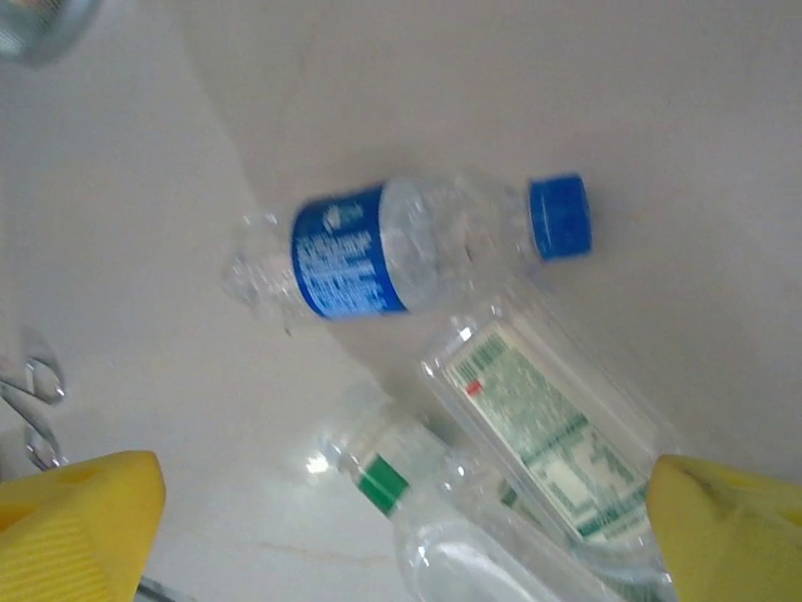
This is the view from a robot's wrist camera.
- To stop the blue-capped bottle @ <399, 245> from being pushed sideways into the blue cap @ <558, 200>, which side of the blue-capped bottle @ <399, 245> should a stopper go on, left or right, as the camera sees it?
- Right
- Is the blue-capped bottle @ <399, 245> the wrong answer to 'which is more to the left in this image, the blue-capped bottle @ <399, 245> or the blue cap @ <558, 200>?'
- No
